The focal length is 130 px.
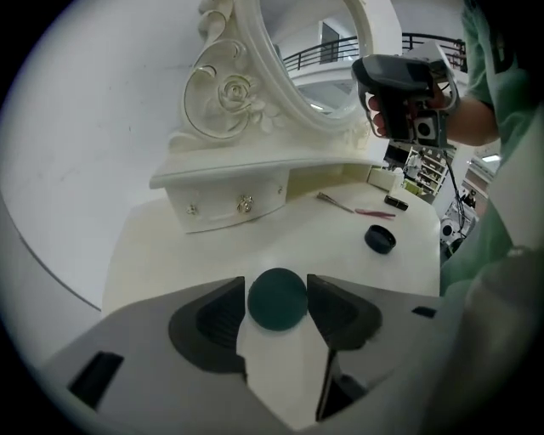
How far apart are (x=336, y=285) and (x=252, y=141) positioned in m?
0.270

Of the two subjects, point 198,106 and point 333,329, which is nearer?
point 333,329

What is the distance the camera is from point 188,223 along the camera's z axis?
0.514 feet

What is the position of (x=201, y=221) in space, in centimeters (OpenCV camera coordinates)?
(-9.9, 0.7, 16.2)

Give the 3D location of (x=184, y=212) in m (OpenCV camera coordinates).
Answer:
(-0.114, -0.004, 0.145)

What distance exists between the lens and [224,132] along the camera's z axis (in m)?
0.197

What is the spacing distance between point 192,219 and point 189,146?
0.133 m

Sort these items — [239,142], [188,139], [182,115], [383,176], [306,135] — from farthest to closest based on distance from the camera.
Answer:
[383,176] > [306,135] > [239,142] > [188,139] > [182,115]

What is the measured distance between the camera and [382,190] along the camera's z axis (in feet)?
1.247

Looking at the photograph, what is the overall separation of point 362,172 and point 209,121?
492 mm

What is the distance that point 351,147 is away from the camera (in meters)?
0.419

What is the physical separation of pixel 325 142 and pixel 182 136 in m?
0.367

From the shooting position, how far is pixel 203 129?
174 millimetres

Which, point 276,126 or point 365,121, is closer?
point 276,126

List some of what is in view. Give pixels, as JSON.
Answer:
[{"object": "table", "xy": [196, 256]}]

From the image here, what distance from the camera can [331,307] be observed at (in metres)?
0.061

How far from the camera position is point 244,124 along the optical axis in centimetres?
20.7

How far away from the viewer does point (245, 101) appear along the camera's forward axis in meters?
0.179
